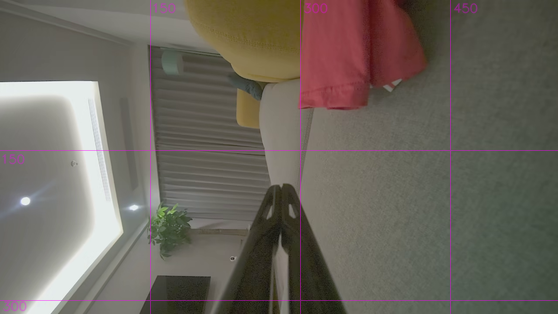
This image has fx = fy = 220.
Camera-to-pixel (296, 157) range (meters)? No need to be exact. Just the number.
0.7
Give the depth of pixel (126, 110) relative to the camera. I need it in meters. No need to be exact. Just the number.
3.2
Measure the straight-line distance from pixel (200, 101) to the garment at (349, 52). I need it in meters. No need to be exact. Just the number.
3.9
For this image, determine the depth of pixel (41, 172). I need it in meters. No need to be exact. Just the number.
1.8
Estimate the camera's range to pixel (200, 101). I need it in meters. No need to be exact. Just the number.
3.6
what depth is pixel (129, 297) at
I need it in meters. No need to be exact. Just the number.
2.6
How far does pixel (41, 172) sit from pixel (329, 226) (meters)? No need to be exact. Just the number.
2.6
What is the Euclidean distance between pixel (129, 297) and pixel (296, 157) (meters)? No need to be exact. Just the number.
3.1
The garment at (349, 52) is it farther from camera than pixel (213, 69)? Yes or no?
No
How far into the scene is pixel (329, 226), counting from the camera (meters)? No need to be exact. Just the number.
0.3
